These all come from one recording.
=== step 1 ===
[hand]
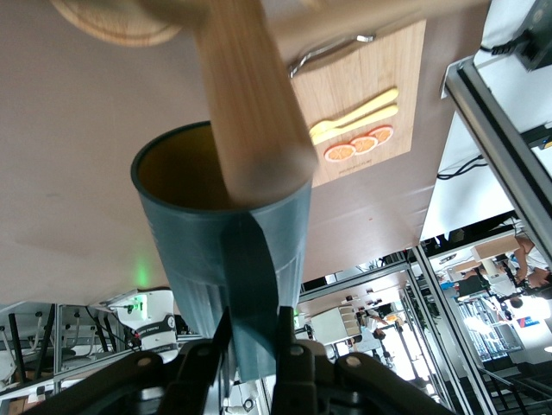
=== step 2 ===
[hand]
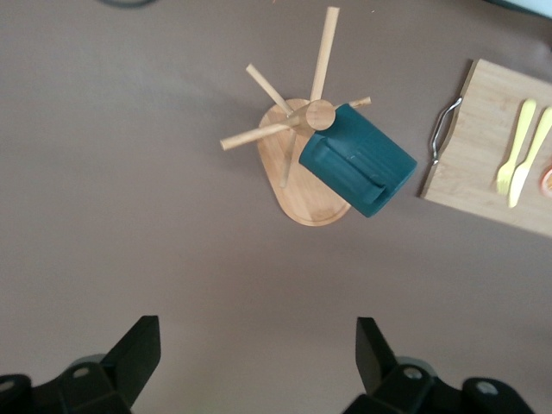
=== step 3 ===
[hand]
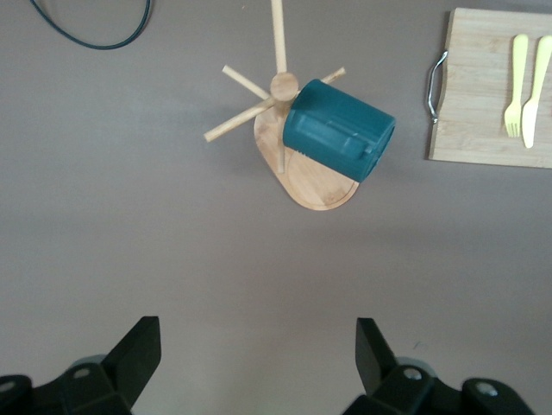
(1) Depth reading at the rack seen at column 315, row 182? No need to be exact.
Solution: 583mm
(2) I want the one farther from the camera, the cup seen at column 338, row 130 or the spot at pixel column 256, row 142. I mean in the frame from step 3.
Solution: The spot at pixel column 256, row 142
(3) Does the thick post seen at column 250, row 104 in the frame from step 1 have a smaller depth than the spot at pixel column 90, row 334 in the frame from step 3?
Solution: Yes
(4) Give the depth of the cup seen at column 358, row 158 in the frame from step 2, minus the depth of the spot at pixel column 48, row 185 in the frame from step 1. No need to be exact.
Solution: -197mm
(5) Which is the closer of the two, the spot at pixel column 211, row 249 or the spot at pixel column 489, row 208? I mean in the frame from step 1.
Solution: The spot at pixel column 211, row 249
